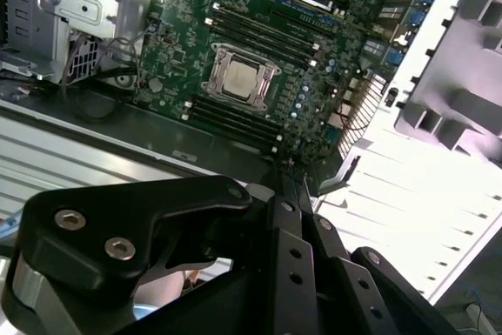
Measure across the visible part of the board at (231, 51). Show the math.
Actual span ≈ 28.6 cm
Edges: (149, 30), (349, 82)
Span in the image = √((349 - 149)² + (82 - 30)²) = 207 px
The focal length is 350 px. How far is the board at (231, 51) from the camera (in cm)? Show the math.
Depth = focal length · actual span / span in the image = 350 · 28.6 / 207 = 48.4 cm
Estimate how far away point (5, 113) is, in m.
0.378
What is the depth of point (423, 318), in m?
0.099
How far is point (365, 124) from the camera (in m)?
0.389
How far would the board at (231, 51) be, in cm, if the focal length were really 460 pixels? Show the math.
Depth = focal length · actual span / span in the image = 460 · 28.6 / 207 = 63.6 cm
